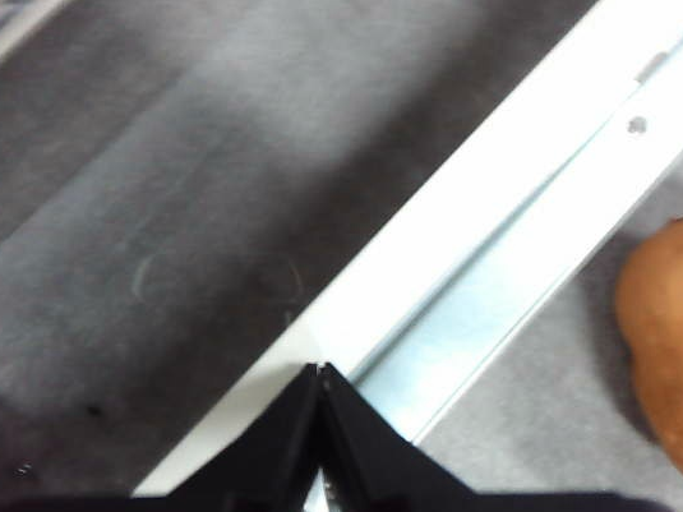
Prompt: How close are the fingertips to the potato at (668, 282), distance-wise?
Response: roughly 11.1cm

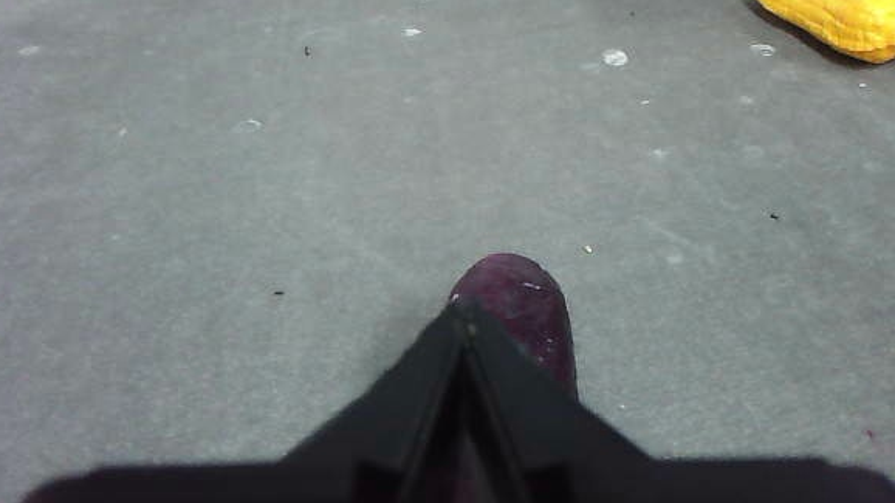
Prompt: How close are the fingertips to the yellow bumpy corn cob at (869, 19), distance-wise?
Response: roughly 37.4cm

